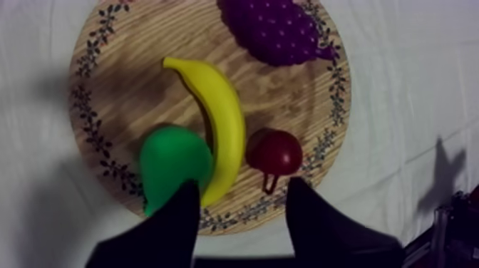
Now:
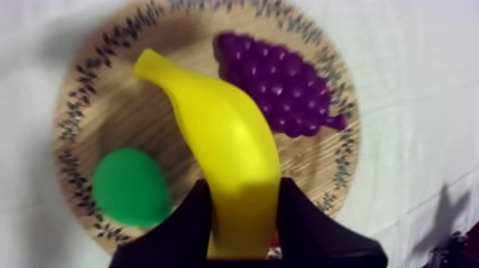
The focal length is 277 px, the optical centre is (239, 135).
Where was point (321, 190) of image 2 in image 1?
[320, 126]
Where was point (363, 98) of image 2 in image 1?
[347, 44]
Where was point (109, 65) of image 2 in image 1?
[127, 10]
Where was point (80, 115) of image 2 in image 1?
[98, 52]
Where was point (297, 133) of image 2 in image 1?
[292, 60]
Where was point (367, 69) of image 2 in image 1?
[349, 21]
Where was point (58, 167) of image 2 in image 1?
[70, 103]
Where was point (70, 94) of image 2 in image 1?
[90, 34]
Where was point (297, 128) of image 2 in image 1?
[292, 52]
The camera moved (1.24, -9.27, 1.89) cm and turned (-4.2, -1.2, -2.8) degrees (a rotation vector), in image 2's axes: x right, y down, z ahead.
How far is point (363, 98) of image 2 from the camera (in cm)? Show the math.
Match in image 1: (347, 44)
Lens distortion: too large to triangulate
Depth ≈ 30.2 cm
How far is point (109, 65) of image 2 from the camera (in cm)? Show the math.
Match in image 1: (127, 10)
Lens distortion: too large to triangulate
Depth ≈ 22.4 cm
